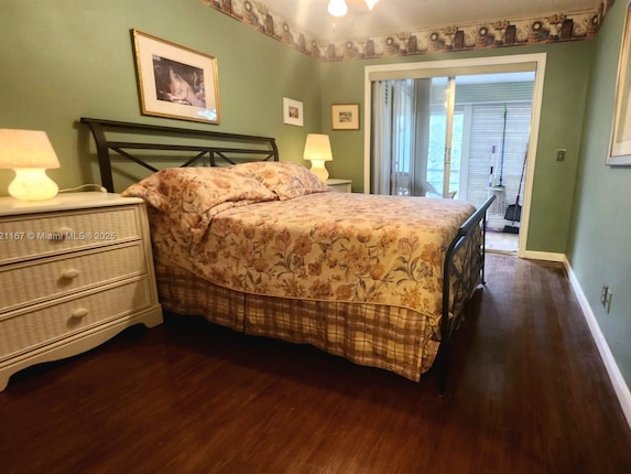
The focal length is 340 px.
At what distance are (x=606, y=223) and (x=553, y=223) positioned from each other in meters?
1.68

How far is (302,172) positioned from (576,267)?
2.48 m

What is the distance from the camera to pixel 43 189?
1.74 m

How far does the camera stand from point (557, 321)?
7.25 ft

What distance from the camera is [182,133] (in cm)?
270

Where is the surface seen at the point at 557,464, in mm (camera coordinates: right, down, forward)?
(830, 778, 1152)

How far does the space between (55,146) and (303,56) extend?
286 centimetres

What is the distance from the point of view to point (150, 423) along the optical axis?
1394 mm

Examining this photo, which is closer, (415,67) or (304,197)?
(304,197)

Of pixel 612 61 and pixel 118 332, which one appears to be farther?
pixel 612 61

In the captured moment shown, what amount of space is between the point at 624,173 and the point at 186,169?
250 centimetres

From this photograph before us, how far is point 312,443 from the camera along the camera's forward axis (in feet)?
4.20

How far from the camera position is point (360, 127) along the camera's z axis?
432cm

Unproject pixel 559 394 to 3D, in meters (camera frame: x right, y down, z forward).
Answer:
(1.10, 0.70, 1.51)

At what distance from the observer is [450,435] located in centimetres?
129

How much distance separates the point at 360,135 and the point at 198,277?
3.00 metres

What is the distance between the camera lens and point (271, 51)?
3523 mm

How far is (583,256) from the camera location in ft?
8.68

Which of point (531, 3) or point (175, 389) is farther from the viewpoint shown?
point (531, 3)

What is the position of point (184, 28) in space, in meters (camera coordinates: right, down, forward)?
(-0.99, -1.58, 2.65)

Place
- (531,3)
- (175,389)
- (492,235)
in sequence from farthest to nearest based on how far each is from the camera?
(492,235) → (531,3) → (175,389)

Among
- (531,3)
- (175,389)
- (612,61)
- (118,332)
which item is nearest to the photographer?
(175,389)

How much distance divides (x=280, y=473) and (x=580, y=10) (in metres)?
4.36
